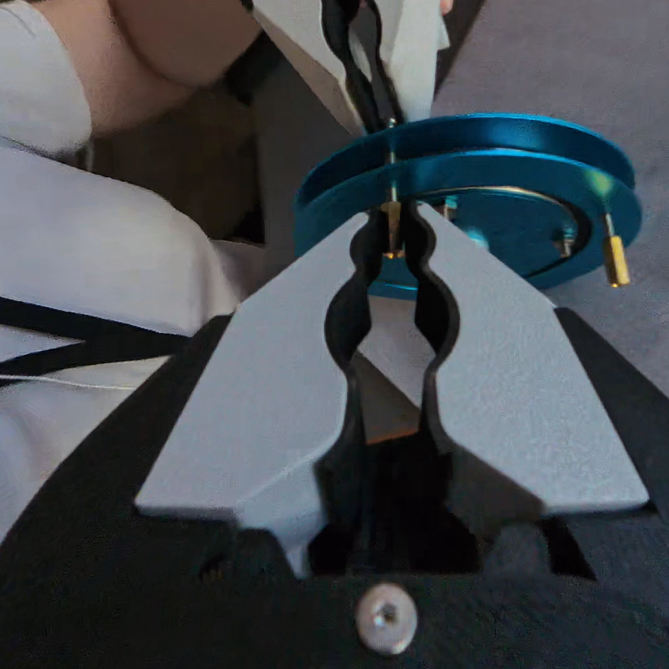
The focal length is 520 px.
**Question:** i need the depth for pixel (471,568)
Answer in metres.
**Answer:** about 0.250 metres

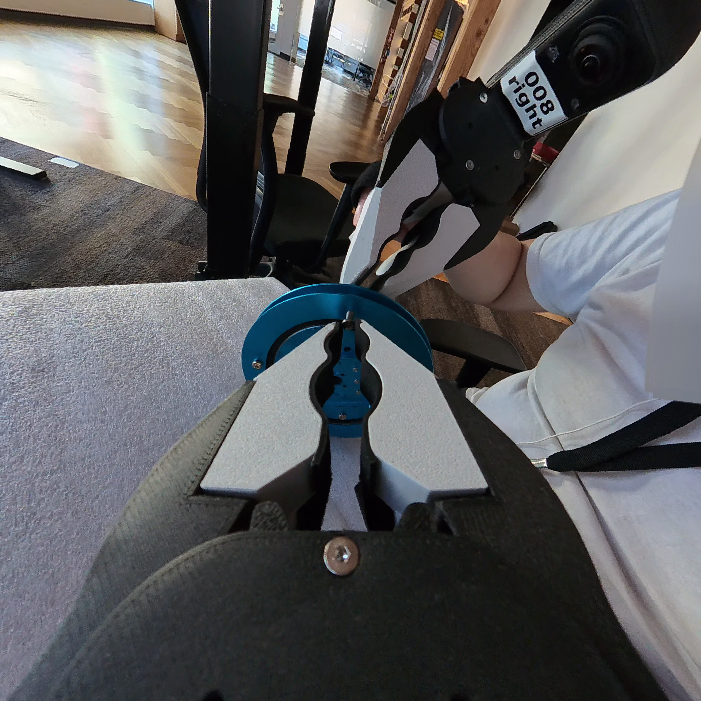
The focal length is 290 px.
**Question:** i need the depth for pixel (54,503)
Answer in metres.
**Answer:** about 0.150 metres

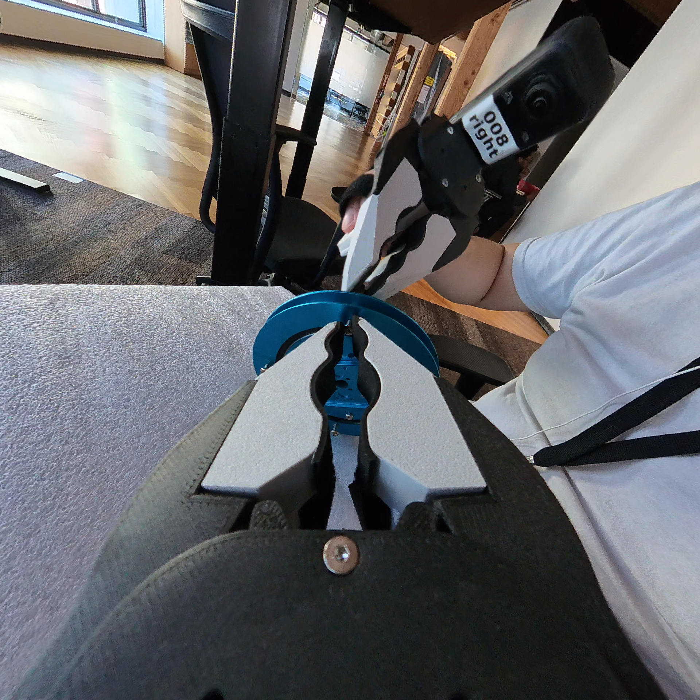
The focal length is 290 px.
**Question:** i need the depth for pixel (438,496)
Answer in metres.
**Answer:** about 0.063 metres

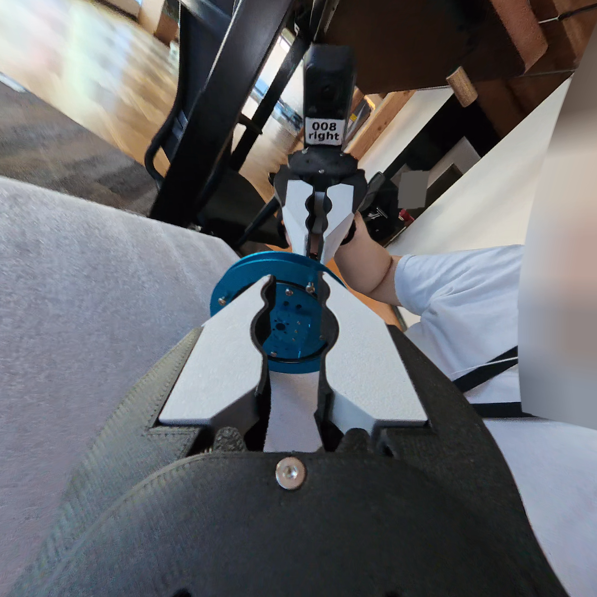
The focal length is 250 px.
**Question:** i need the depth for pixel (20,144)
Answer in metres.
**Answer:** about 1.154 metres

